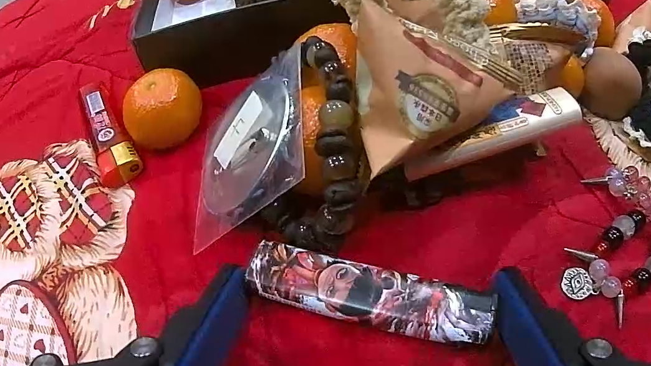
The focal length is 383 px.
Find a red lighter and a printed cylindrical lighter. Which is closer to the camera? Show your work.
Red lighter: pixel (108, 135), depth: about 14.6 cm
Printed cylindrical lighter: pixel (368, 295), depth: about 10.7 cm
Comparison: 10.7 < 14.6
Answer: printed cylindrical lighter
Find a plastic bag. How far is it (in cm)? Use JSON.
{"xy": [249, 145], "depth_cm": 12.3}
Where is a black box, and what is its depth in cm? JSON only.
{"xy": [218, 39], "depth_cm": 16.0}
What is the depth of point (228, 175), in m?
0.124
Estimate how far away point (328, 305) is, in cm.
10.7
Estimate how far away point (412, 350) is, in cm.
10.5
